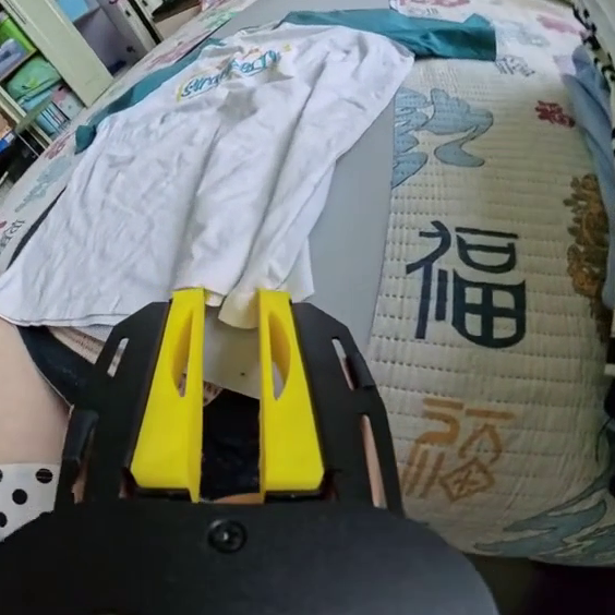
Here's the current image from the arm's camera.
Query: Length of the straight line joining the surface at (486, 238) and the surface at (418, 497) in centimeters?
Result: Around 22 centimeters, point to point.
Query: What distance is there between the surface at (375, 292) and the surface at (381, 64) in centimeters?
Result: Approximately 40 centimeters.
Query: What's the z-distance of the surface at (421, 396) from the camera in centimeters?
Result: About 22 centimeters from the camera.
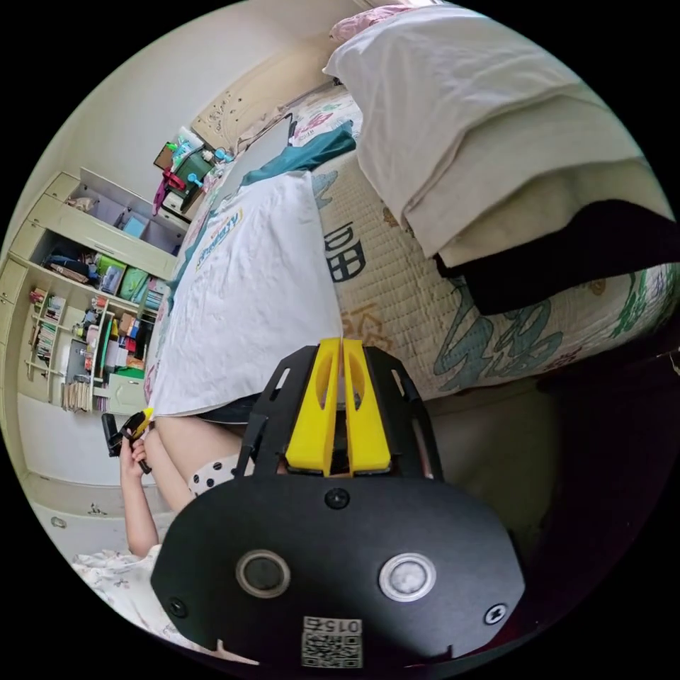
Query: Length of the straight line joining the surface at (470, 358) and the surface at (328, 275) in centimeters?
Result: Around 23 centimeters, point to point.
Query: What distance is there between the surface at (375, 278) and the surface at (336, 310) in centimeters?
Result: Approximately 7 centimeters.
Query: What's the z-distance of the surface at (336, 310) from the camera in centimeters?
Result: About 27 centimeters from the camera.
